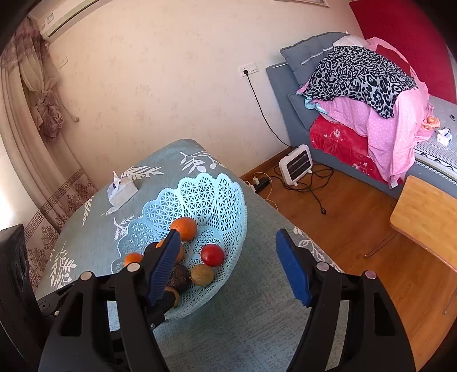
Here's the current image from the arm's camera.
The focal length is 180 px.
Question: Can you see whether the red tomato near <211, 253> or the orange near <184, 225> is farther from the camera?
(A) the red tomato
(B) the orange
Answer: B

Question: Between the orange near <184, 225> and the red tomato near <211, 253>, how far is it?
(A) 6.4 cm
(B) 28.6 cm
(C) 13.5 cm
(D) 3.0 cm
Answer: A

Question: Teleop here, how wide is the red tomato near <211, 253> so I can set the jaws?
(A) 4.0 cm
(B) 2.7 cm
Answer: B

